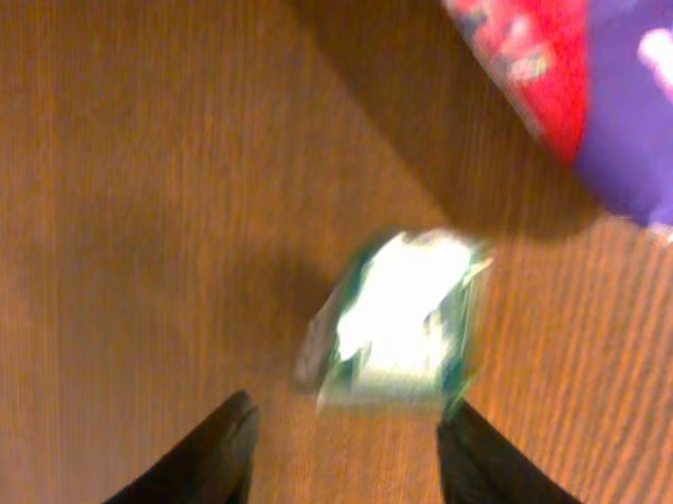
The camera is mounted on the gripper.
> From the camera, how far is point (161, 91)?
Roughly 20.0 cm.
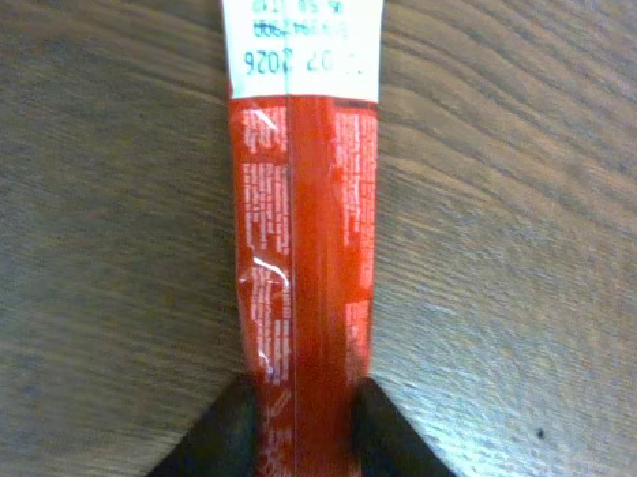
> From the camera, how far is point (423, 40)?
Roughly 10.2 cm.
